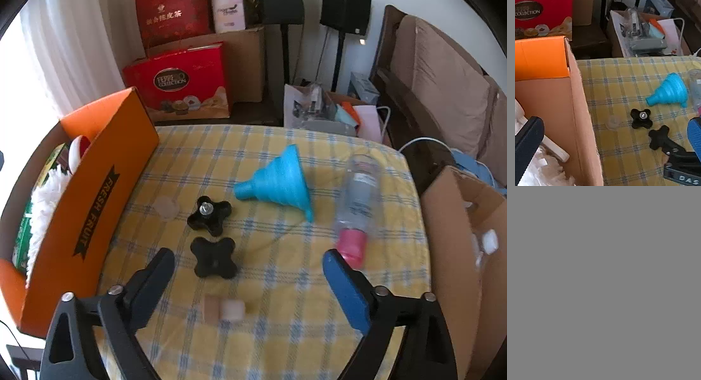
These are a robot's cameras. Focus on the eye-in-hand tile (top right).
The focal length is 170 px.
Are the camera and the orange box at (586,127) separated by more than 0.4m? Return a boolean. false
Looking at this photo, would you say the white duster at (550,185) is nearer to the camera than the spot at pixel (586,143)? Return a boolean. true
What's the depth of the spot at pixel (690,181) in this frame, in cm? 15.1cm
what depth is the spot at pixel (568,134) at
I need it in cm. 26.6cm
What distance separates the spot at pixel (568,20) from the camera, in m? 0.564m
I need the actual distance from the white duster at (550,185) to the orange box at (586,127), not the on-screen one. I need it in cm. 8.4cm
